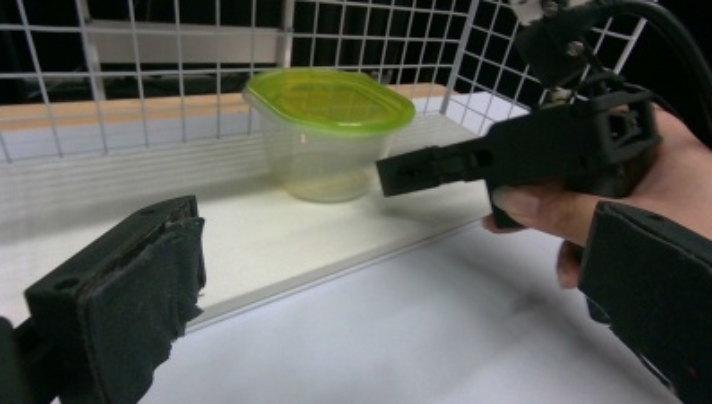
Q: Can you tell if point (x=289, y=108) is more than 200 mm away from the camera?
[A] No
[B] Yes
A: B
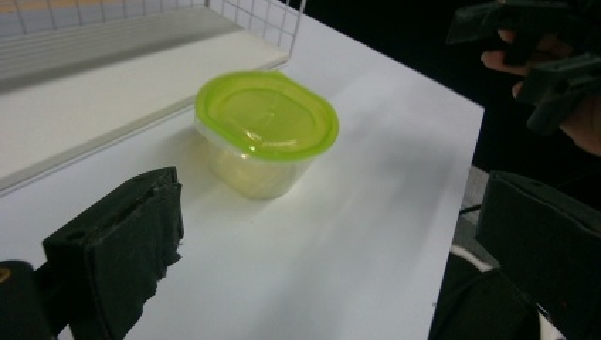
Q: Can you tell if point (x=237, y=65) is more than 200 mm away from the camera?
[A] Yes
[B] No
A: A
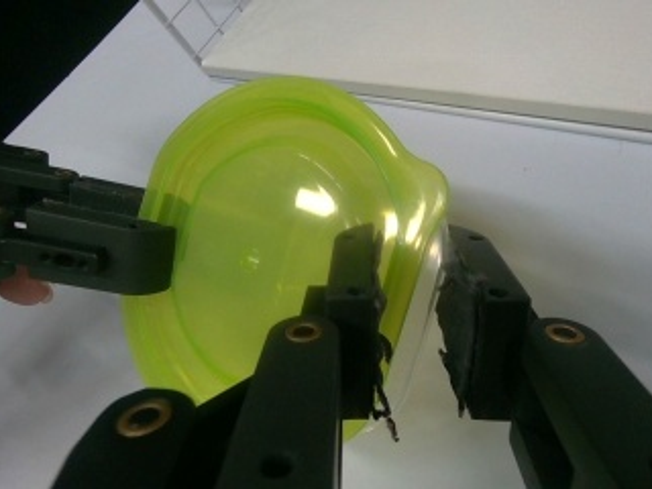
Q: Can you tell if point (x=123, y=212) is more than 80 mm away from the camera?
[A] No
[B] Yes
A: B
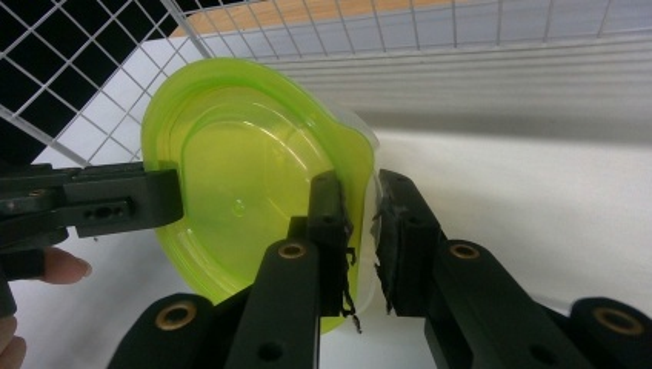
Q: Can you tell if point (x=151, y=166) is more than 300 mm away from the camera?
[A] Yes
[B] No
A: B
